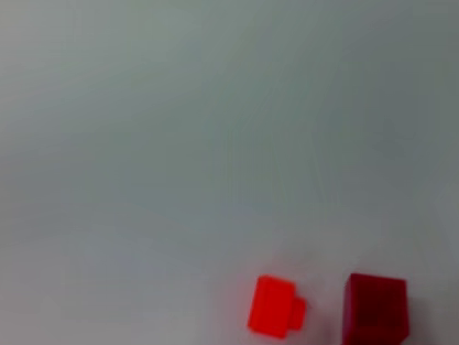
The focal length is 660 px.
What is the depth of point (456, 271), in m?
0.20
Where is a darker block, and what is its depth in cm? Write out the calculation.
Position in the image: (376, 314)
Opposite edges: (343, 325), (409, 329)
Apparent size = sqrt((409 - 343)^2 + (329 - 325)^2) = 66 px
True size: about 1.8 cm
Depth = focal length * true size / apparent size = 660 * 1.8 / 66 = 18.0 cm
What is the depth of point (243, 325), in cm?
19.9
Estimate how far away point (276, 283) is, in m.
0.20
